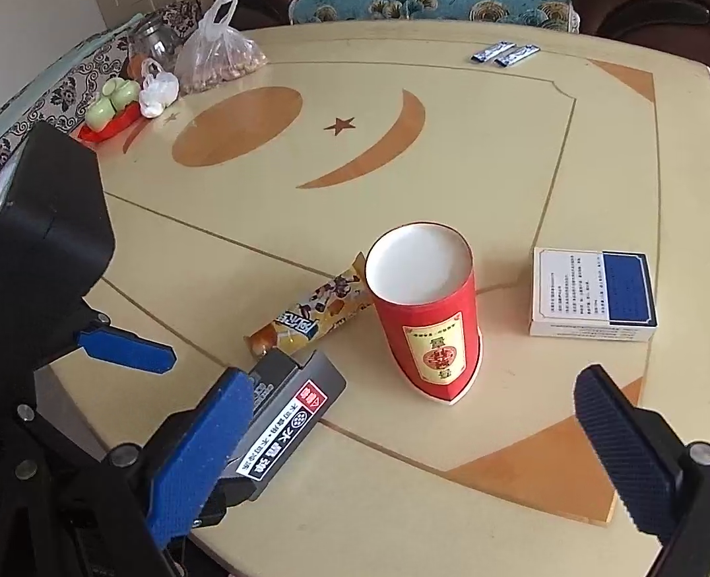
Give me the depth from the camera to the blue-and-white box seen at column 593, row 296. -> Close to 0.223 metres.
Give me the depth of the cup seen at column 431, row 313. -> Close to 0.179 metres.
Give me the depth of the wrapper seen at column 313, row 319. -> Close to 0.265 metres.
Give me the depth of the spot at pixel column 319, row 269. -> Close to 0.320 metres.
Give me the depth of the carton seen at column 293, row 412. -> Close to 0.220 metres.
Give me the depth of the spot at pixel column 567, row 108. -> Close to 0.374 metres.
